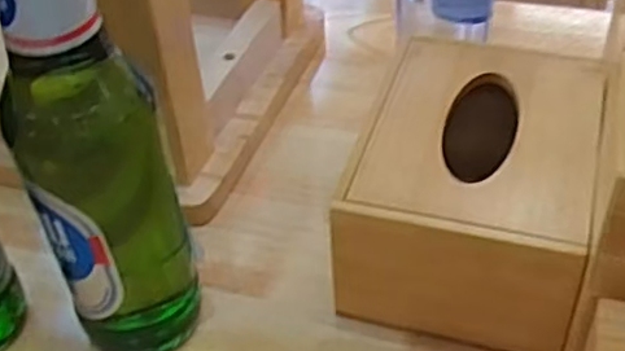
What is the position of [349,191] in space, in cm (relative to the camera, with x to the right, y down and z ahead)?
(1.8, 0.8, 38.1)

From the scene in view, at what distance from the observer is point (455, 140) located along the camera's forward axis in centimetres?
40.9

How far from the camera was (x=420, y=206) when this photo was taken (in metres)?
0.371

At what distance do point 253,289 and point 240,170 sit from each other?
95 mm

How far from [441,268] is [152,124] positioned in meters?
0.160

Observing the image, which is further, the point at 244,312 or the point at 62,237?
the point at 244,312

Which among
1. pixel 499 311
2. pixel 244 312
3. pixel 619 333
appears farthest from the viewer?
pixel 244 312

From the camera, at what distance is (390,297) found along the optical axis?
408 millimetres

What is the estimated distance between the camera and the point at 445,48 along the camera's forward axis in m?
0.472

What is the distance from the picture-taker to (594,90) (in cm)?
42.6

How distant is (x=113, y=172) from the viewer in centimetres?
32.1

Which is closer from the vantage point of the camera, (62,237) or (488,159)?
(62,237)

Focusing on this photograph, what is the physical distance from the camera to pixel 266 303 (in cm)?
44.0

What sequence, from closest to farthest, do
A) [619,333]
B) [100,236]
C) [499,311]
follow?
[619,333] < [100,236] < [499,311]

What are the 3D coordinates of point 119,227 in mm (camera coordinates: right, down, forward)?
(-84, 23, 334)

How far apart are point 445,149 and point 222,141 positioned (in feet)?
0.572

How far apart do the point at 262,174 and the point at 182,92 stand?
9.7 cm

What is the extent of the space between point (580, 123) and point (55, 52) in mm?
266

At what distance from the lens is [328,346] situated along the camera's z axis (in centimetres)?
41.6

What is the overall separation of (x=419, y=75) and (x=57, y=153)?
0.221 m

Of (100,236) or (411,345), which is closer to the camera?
(100,236)

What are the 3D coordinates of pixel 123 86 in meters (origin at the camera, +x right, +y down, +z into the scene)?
(-0.078, -0.037, 0.319)

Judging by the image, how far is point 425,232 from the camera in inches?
14.72
